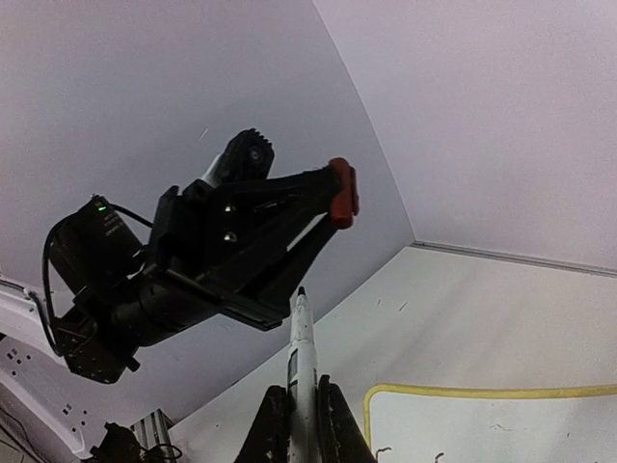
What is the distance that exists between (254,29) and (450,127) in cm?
44.7

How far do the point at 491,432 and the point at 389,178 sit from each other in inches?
27.22

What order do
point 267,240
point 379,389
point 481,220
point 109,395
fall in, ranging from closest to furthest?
point 267,240, point 379,389, point 109,395, point 481,220

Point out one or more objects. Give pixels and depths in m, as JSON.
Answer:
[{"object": "marker", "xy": [301, 348], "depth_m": 0.106}]

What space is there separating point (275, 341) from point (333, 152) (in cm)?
42.7

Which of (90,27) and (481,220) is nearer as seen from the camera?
(90,27)

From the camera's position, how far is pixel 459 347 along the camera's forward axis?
45.7 cm

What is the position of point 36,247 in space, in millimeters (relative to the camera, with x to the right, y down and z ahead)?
(-470, 25, 459)

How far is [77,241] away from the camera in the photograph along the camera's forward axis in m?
0.192

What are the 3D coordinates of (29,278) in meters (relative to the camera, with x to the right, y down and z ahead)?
(-0.488, 0.080, 0.455)

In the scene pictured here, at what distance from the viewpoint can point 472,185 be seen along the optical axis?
61.2 centimetres

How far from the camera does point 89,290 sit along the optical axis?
20.5 cm

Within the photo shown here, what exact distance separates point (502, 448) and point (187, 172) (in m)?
0.597

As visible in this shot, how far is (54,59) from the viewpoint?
16.84 inches

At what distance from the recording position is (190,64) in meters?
0.552

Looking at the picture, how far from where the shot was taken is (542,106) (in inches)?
15.89

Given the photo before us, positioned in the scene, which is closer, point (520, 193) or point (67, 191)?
point (67, 191)

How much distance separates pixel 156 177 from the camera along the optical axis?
1.814ft
